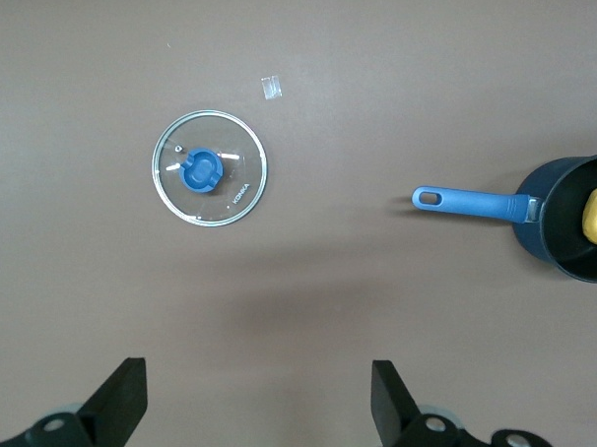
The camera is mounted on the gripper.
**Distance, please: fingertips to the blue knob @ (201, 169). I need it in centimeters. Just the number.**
40

